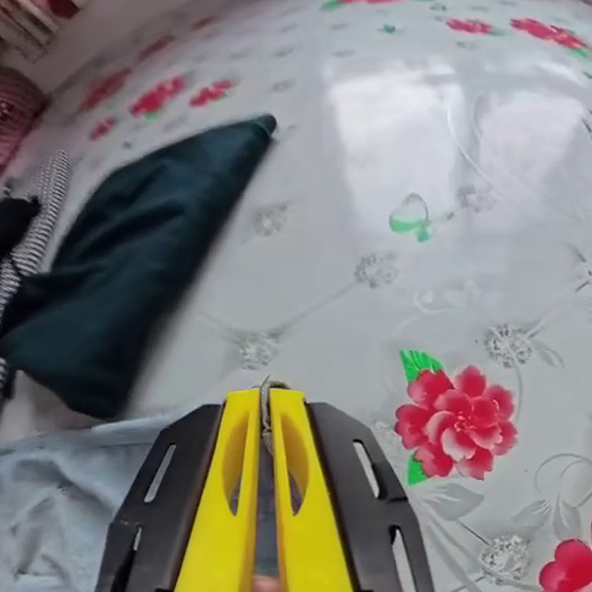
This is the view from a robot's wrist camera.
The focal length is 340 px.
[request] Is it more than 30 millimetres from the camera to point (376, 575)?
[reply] yes
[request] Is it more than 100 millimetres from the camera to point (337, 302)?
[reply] yes
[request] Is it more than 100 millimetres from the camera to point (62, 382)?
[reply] yes
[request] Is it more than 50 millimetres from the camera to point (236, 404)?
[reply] yes
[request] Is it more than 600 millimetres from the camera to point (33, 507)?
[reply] no
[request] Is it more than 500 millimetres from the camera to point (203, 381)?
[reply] no
